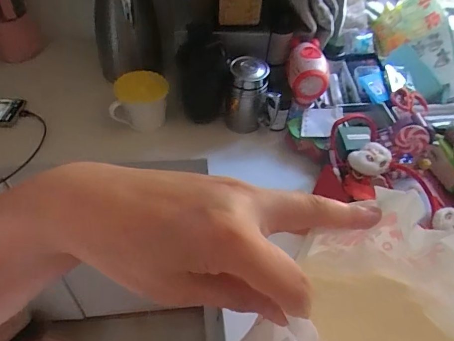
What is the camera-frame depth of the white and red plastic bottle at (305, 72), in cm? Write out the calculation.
Edge pixels: (307, 41), (307, 105)
Actual span across the view ~ 12.9 cm
Span in the image = 105 - 41 = 64 px
Focal length ~ 370 px
Distance = focal length * actual span / span in the image = 370 * 12.9 / 64 = 74.6 cm
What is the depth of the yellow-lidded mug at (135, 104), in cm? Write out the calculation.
Edge pixels: (138, 70), (138, 131)
Actual span across the view ~ 11.5 cm
Span in the image = 131 - 70 = 61 px
Distance = focal length * actual span / span in the image = 370 * 11.5 / 61 = 69.8 cm
